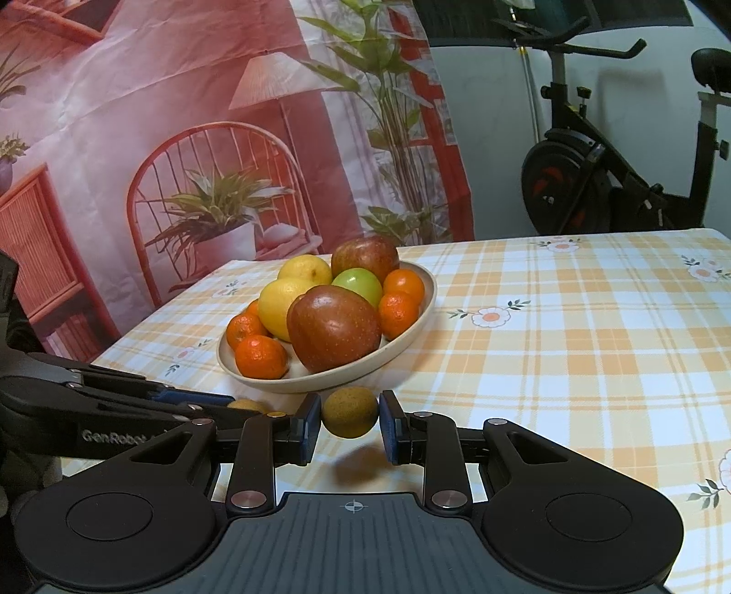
- Given the green apple seen at 361,281 and the dark red apple seen at 333,326, return the one farther from the camera.
- The green apple
- Is the breadth of the dark red apple seen at 333,326 smaller than 2.7 centimeters?
- No
